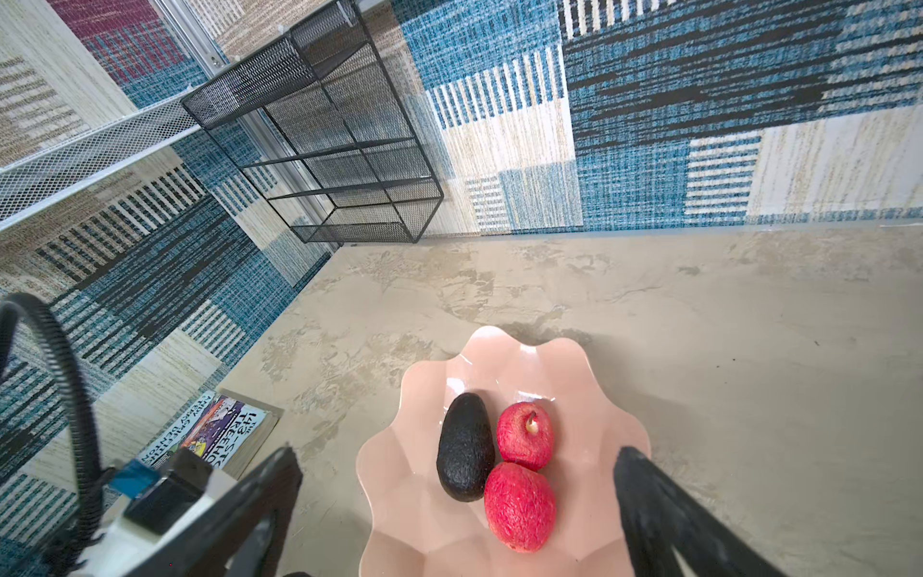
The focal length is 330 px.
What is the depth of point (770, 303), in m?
0.342
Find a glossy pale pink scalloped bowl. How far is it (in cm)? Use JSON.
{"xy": [430, 537], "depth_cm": 28.7}
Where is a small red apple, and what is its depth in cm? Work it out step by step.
Pixel: (524, 425)
Edges: (497, 436), (554, 436)
Apparent size = 554 − 497 = 57 px
Real size ≈ 5.0 cm
Distance from the camera = focal length × real size ÷ apparent size = 330 × 5.0 ÷ 57 = 28.9 cm
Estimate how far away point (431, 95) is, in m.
0.518
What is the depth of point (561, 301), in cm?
44.6
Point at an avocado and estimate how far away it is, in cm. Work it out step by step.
Pixel: (466, 457)
Edges: (439, 442), (494, 451)
Apparent size = √((494 − 439)² + (451 − 442)²) = 56 px
Real size ≈ 5.2 cm
Distance from the camera = focal length × real size ÷ apparent size = 330 × 5.2 ÷ 56 = 30.6 cm
